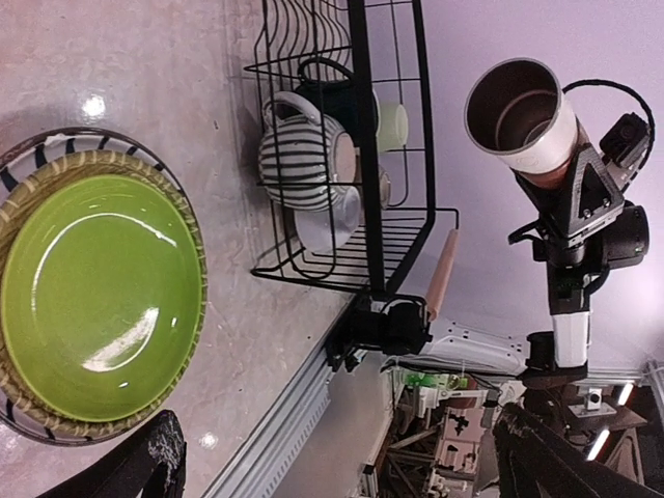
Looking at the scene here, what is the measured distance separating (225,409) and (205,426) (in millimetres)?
35

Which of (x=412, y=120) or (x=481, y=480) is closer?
(x=412, y=120)

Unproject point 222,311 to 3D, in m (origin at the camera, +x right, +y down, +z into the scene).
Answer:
(-0.112, 0.062, 0.356)

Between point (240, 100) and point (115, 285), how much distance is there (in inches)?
9.53

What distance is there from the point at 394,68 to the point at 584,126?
0.371 metres

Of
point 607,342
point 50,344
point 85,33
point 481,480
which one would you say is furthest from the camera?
point 481,480

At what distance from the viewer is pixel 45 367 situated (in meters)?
0.147

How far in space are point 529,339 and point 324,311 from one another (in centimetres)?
35.1

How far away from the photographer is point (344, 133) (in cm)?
35.2

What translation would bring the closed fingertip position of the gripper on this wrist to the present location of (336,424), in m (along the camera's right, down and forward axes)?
(0.005, 0.285, 0.556)

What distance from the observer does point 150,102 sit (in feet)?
0.833

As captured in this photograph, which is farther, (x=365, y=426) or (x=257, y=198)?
(x=365, y=426)

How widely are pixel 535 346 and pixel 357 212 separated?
0.374 m

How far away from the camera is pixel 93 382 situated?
0.179 m

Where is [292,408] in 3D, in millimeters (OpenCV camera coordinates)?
(-59, 227, 492)

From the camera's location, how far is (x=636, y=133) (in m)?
0.244

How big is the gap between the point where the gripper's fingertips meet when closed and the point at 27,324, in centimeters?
16.4

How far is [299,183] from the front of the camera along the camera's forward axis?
1.089 ft

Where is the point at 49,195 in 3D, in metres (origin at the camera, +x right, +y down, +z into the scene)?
(-0.149, -0.029, 0.151)

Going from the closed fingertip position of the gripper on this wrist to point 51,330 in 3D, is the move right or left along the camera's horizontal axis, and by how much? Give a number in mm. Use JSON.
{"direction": "left", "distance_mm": 154}

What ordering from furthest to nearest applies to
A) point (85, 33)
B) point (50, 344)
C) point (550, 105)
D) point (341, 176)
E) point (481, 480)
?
point (481, 480) > point (341, 176) > point (550, 105) > point (85, 33) > point (50, 344)

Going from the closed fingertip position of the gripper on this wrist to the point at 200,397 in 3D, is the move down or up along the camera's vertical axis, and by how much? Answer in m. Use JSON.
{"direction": "down", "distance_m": 0.094}

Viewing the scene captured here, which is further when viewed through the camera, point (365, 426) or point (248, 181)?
point (365, 426)

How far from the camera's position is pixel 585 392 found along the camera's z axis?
0.741 m

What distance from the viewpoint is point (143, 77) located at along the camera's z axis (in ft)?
0.796

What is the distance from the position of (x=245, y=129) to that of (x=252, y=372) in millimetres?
275

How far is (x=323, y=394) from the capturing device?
58.5 centimetres
